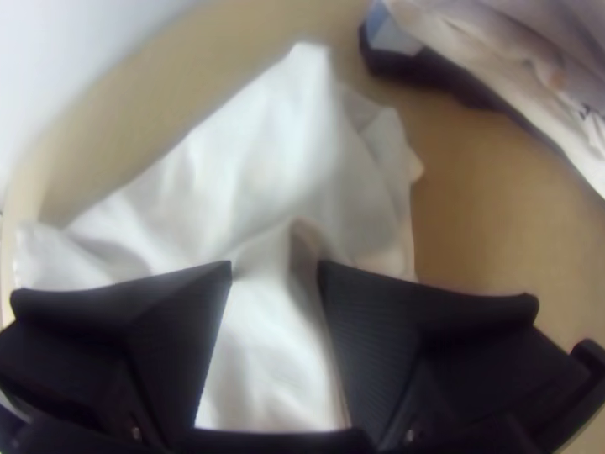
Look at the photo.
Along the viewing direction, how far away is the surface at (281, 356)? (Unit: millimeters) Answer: about 159 millimeters
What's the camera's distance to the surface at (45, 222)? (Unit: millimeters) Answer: about 314 millimeters
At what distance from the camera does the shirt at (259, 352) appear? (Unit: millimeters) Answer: about 166 millimeters
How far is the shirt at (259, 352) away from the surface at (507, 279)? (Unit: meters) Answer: about 0.157 meters
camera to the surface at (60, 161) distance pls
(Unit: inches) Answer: about 12.8 inches
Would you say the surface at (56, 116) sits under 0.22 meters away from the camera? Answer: no
